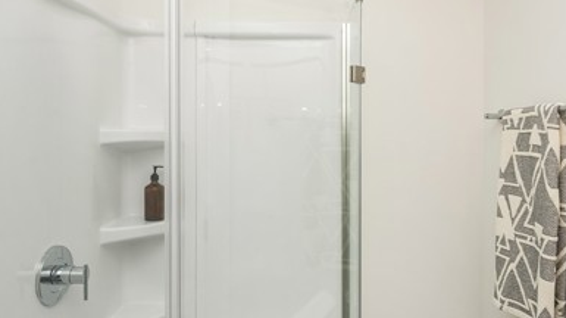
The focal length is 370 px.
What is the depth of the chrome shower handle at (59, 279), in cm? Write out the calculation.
Endpoints: (53, 244), (53, 306)
Actual size: about 18.6 cm
Size in pixels = 306 - 244 = 62 px
Depth = focal length * actual size / size in pixels = 370 * 18.6 / 62 = 111.0 cm
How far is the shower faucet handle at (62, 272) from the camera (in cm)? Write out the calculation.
Endpoints: (53, 245), (53, 306)
Actual size: about 18.6 cm
Size in pixels = 306 - 245 = 61 px
Depth = focal length * actual size / size in pixels = 370 * 18.6 / 61 = 112.8 cm
